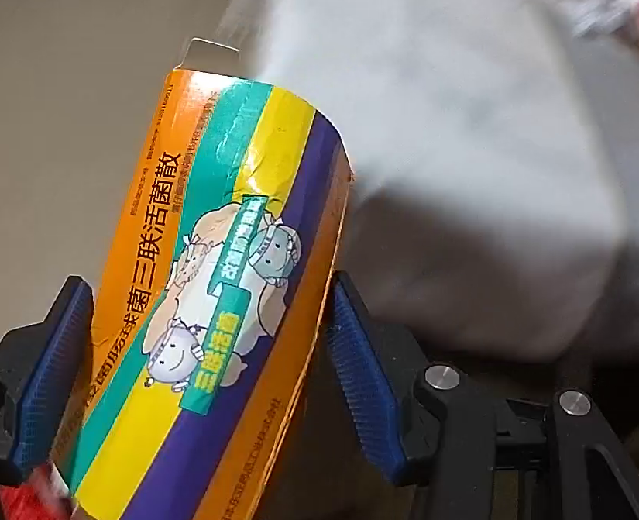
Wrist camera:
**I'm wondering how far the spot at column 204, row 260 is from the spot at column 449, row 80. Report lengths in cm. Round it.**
19

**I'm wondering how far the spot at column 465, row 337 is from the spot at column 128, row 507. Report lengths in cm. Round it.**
20

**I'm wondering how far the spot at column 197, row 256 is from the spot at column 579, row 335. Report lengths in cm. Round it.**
23

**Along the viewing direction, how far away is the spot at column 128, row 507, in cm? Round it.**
8

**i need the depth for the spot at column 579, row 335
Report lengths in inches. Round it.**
9

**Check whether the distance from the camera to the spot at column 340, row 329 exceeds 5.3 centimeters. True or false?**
True

